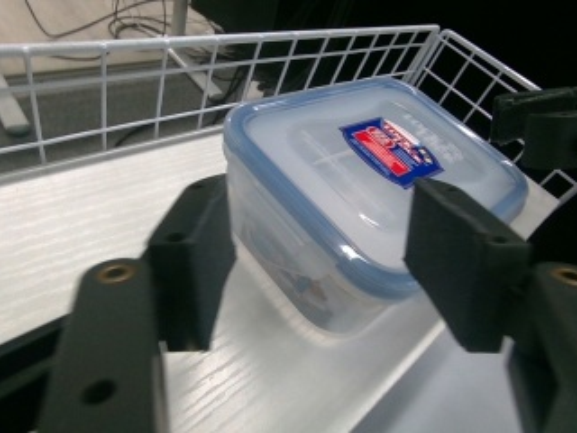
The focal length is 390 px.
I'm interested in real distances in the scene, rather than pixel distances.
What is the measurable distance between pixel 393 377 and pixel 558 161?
4.45 inches

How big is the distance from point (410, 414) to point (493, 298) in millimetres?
329

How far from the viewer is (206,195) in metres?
0.10

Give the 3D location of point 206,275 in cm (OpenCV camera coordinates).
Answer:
(-1.8, 1.3, 8.5)

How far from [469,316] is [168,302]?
0.06 m

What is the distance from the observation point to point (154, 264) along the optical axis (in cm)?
7.7

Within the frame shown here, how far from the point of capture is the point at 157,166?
0.641ft

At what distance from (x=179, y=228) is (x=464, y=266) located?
61 millimetres

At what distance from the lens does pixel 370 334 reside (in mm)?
160

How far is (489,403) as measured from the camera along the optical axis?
390mm

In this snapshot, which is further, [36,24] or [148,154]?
[36,24]

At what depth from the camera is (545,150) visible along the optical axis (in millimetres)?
163

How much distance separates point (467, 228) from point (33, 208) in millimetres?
164

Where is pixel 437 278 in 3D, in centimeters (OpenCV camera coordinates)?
(3.6, 1.5, 9.5)

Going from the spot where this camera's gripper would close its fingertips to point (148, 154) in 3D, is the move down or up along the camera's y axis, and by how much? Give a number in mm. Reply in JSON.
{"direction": "up", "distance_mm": 33}

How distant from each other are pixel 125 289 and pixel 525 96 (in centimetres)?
20.6

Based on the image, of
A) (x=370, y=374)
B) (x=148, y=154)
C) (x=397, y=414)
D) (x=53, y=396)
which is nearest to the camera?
(x=53, y=396)

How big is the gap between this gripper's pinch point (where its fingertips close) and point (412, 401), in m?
0.32

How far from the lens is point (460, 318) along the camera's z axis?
0.280 ft

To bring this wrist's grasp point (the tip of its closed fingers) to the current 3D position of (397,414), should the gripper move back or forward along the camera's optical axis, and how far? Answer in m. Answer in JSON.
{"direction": "forward", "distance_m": 0.241}

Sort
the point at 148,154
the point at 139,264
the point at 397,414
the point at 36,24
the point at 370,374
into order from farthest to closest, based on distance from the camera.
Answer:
1. the point at 36,24
2. the point at 397,414
3. the point at 148,154
4. the point at 370,374
5. the point at 139,264

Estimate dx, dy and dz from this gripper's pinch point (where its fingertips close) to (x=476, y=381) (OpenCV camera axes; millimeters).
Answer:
(185, 170, 291)

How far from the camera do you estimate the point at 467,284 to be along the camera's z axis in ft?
0.27

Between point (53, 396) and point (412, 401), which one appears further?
point (412, 401)

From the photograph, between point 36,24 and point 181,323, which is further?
point 36,24

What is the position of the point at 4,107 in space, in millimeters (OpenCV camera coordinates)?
(-960, -369, 1326)

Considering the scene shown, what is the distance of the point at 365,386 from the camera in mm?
144
